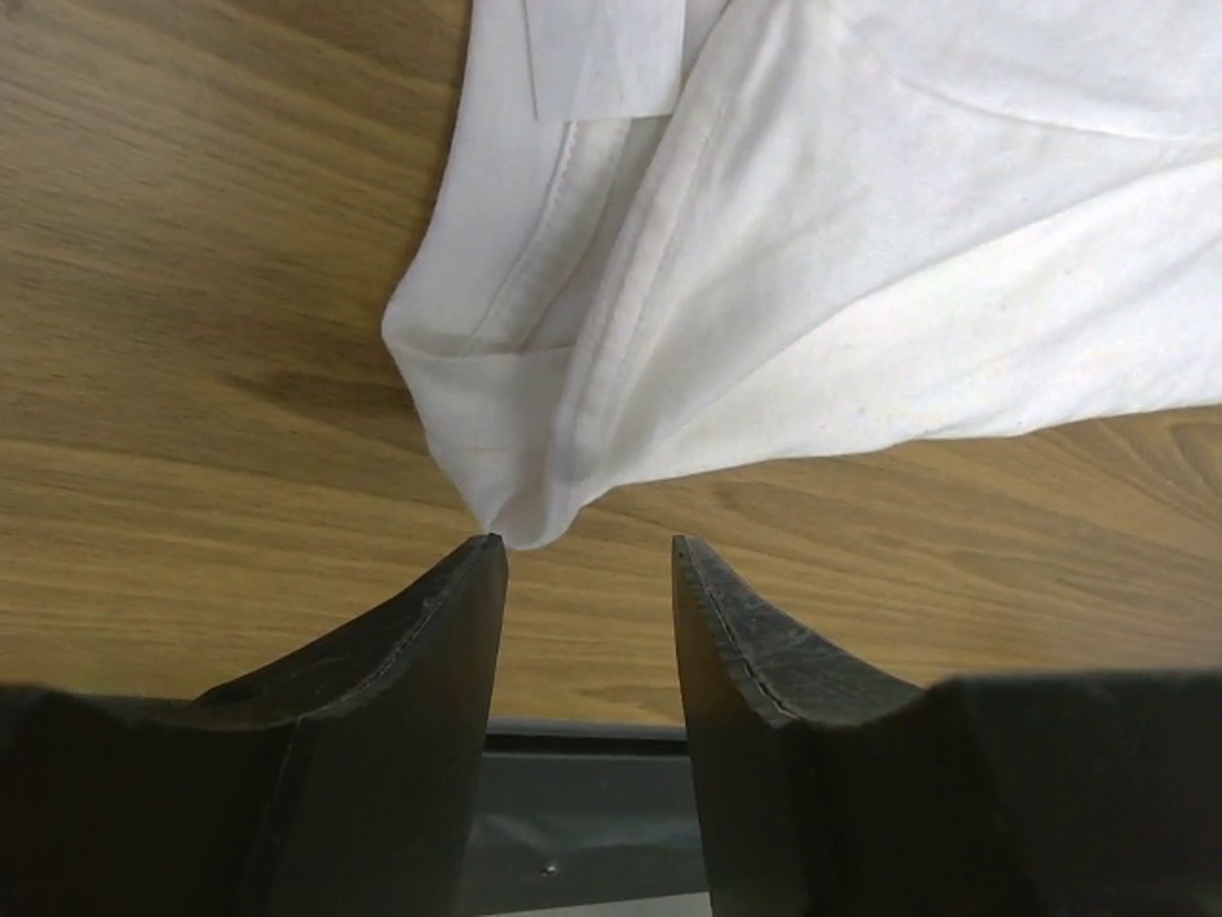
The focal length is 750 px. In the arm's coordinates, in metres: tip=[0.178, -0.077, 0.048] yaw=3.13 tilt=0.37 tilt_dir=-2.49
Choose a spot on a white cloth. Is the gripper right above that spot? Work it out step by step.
White cloth: at (930, 218)
Spot straight below the gripper: (573, 516)
Error right in the image ≈ 0.071 m
Error up in the image ≈ 0.055 m
Image right, in the arm's axes = (cos(yaw), sin(yaw)) = (cos(3.13), sin(3.13)) = (-1.000, 0.012)
Image up, in the arm's axes = (-sin(yaw), cos(yaw)) = (-0.012, -1.000)
Move = error right × image right + error up × image up = 0.071 × (-1.000, 0.012) + 0.055 × (-0.012, -1.000) = (-0.072, -0.054) m
New position = tip + move = (0.178, -0.077) + (-0.072, -0.054) = (0.106, -0.131) m
Distance to move = √((-0.072)² + (-0.054)²) = 0.090 m
Lined up (within 0.02 m)? 0.090 ≥ 0.02, so no
